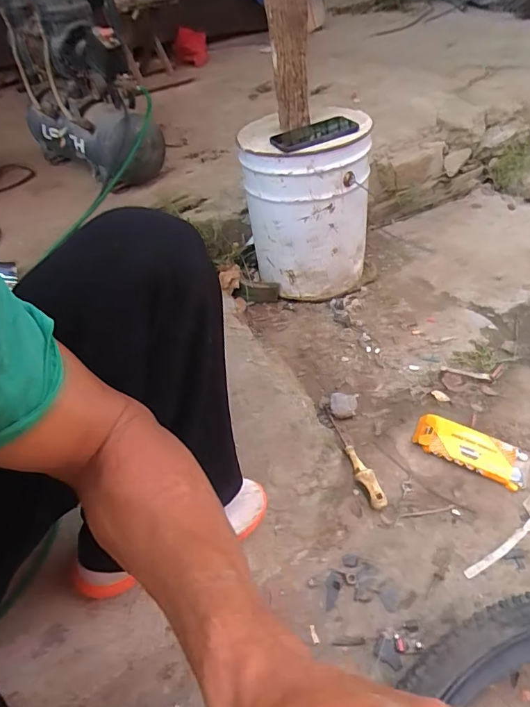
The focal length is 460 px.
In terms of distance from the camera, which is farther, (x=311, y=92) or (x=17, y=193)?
(x=311, y=92)

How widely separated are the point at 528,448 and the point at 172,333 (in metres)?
0.730

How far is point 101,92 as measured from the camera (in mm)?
1126

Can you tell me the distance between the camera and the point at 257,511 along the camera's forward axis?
2.225 ft

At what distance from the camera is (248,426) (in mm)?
823

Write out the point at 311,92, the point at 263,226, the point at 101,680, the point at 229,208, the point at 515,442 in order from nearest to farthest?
the point at 101,680 < the point at 515,442 < the point at 263,226 < the point at 229,208 < the point at 311,92

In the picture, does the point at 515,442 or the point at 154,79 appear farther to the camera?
the point at 154,79

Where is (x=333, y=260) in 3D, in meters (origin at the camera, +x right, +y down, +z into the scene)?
(0.159, -0.215, 1.072)

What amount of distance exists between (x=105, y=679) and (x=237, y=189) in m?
1.088

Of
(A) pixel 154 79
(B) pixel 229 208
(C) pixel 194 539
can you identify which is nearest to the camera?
(C) pixel 194 539

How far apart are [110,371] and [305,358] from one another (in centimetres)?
65.5

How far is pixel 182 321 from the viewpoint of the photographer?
0.404 m

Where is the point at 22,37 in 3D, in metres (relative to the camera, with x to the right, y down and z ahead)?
(-0.617, -0.803, 1.158)

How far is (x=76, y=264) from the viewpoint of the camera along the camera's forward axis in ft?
1.411

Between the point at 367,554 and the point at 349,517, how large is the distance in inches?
2.43

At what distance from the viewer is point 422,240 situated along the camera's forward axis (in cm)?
135.7

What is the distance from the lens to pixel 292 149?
0.902m

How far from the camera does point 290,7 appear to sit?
858mm

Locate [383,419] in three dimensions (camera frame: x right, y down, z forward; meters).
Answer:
(0.223, 0.125, 0.884)

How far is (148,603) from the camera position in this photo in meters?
0.649

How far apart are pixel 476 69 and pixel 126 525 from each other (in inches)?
99.42

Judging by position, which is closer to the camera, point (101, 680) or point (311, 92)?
point (101, 680)

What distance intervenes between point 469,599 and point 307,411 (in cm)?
37.0
